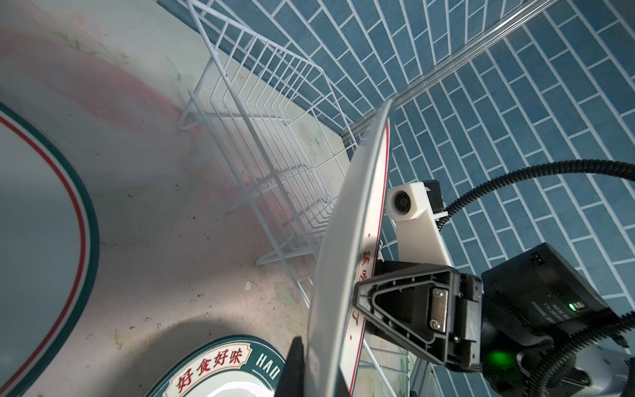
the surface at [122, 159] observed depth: 0.220 m.
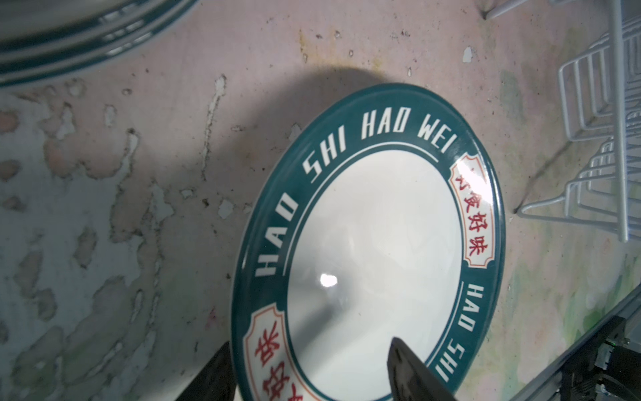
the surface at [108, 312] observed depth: 0.088 m.
